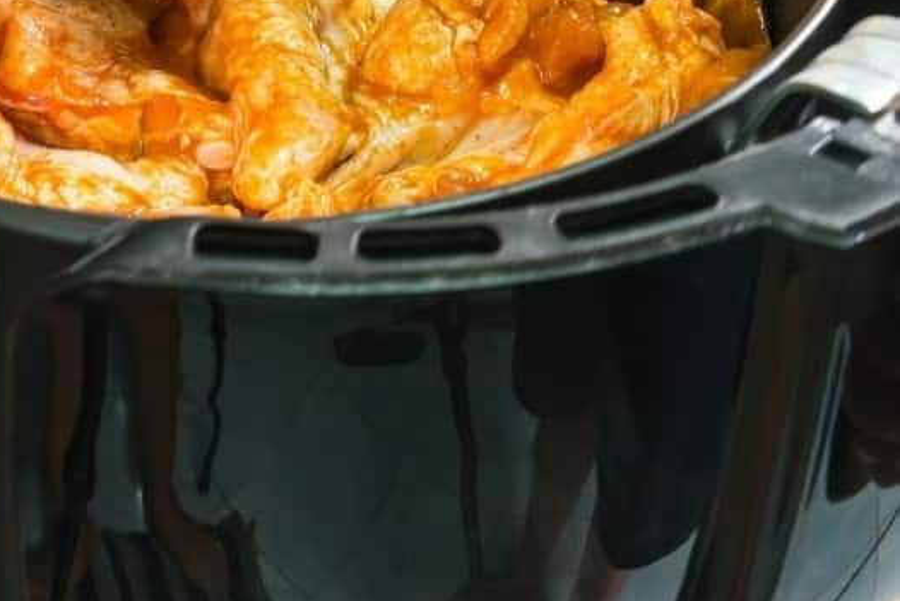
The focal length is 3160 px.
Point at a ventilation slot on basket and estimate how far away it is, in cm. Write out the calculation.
Location: (635, 211)
Edges: (555, 226), (716, 196)
Apparent size = √((716 − 555)² + (226 − 196)²) = 164 px
True size ≈ 2.4 cm
Distance = focal length × true size / apparent size = 3160 × 2.4 / 164 = 46.2 cm
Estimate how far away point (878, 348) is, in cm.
47.8
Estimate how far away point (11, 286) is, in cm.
47.1
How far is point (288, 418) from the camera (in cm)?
46.7
